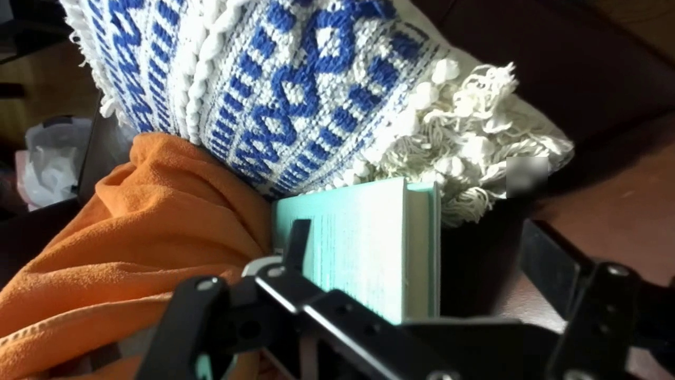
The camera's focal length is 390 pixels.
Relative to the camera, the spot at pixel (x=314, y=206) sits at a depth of 33.8 cm.
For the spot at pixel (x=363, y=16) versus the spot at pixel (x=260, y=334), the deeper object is the spot at pixel (x=363, y=16).
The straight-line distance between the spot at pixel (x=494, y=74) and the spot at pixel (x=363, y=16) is 8.2 cm.
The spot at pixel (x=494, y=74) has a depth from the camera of 21.5 cm.
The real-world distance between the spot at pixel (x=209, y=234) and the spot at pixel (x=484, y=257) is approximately 25.5 cm.
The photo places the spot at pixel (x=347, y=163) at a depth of 29.1 cm.
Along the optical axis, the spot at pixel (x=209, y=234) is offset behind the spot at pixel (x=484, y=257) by 11.8 cm.
